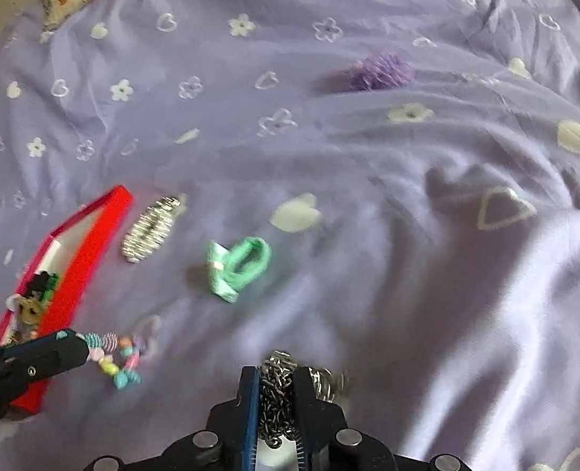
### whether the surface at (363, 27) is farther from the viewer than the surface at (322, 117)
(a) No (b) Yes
b

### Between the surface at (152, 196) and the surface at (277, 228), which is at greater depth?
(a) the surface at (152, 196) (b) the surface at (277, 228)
a

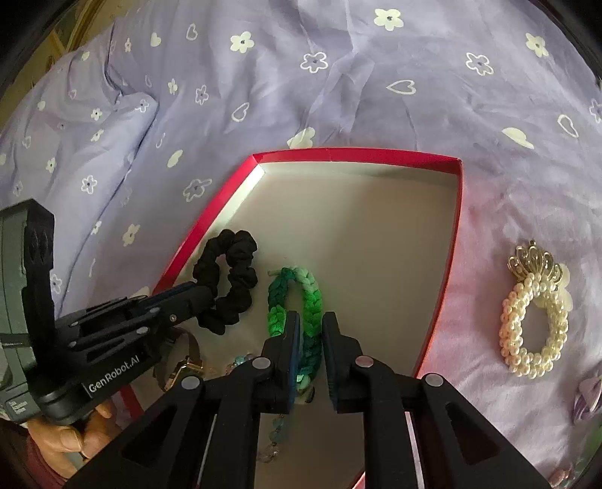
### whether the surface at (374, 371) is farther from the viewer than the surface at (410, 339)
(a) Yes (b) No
b

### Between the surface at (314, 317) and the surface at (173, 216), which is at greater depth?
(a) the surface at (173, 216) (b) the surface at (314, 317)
a

